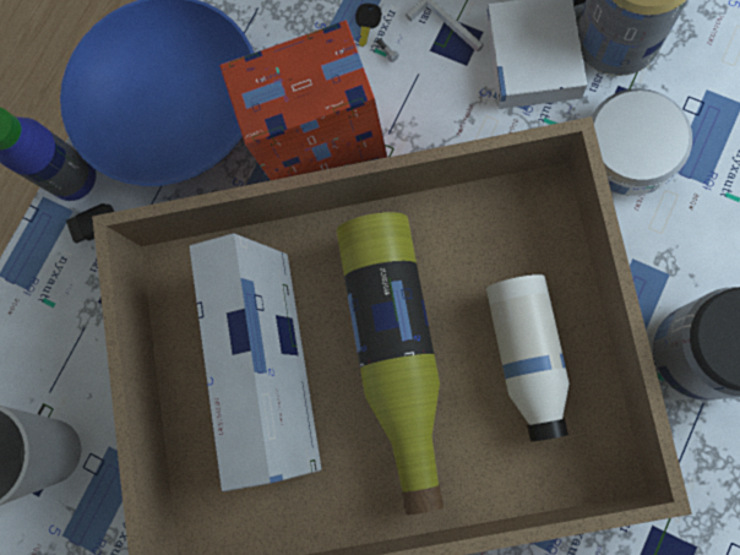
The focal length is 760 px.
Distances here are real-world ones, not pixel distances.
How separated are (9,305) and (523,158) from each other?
18.37 inches

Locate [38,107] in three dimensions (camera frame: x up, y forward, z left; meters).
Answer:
(0.324, 1.458, 0.630)

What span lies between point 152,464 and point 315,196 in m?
0.251

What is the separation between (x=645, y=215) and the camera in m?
0.640

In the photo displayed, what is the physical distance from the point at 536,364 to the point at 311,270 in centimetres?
20.7

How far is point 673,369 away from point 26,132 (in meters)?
0.529

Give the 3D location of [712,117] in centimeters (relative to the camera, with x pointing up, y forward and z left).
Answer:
(13.9, 65.1, -29.6)

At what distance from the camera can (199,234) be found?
670 mm

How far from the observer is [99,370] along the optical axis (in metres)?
0.661

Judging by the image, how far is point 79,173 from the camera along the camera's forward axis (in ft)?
2.184

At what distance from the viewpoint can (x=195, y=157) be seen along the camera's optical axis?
68.1 centimetres

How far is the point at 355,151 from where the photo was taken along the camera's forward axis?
60.1 centimetres

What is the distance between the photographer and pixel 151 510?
0.586 metres

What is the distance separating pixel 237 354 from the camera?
0.552m

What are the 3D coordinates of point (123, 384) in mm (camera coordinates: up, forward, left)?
(-81, 580, 187)

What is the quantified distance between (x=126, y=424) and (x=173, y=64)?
1.097 ft

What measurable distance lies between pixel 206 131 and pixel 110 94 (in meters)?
0.096

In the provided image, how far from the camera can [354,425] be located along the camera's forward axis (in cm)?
62.8
